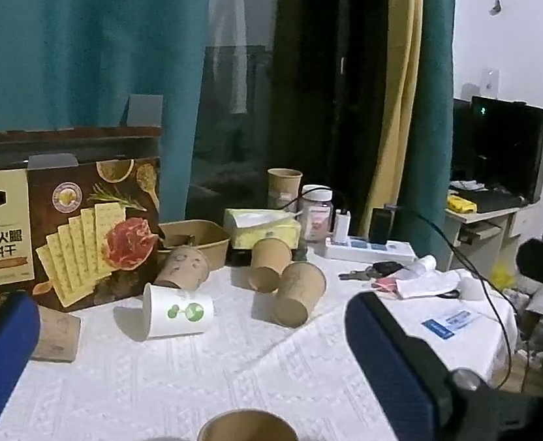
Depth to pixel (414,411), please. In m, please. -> around 0.079 meters
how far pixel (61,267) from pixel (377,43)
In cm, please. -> around 114.5 centimeters
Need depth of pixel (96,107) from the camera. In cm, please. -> around 57.7 centimeters
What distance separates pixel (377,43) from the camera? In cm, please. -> around 118.9 centimeters
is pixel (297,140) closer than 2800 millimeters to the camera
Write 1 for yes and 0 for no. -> 1
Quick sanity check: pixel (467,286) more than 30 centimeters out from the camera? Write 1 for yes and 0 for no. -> 1
